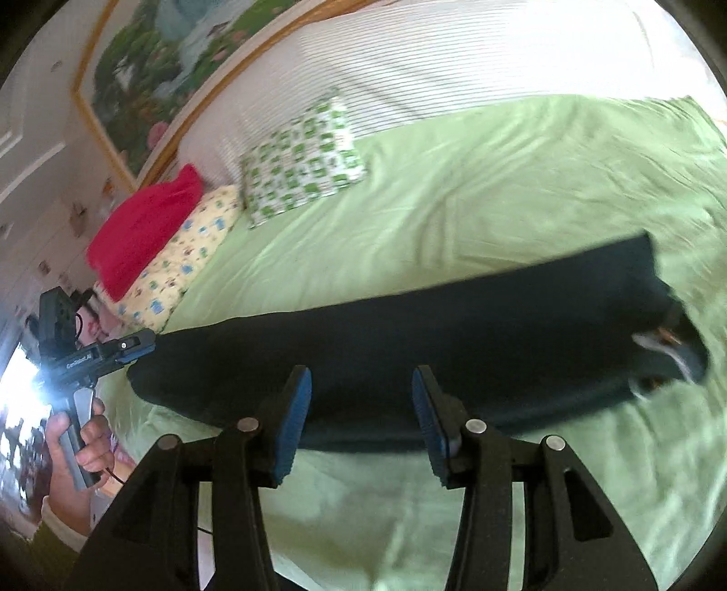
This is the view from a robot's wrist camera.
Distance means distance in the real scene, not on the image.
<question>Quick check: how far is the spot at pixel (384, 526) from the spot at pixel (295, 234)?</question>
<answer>Between the spot at pixel (384, 526) and the spot at pixel (295, 234), the distance is 49.3 centimetres.</answer>
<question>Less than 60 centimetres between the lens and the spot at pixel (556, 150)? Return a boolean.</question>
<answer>True</answer>
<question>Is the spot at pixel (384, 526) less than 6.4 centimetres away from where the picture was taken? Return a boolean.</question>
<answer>False</answer>
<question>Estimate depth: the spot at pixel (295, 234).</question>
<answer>The image puts the spot at pixel (295, 234) at a depth of 51.8 centimetres.</answer>
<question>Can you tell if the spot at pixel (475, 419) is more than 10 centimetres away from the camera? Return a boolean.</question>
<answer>False</answer>
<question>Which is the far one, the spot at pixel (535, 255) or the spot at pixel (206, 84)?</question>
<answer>Out of the spot at pixel (535, 255) and the spot at pixel (206, 84), the one further from the camera is the spot at pixel (206, 84).</answer>
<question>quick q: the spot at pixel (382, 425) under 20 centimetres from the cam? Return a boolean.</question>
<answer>True</answer>
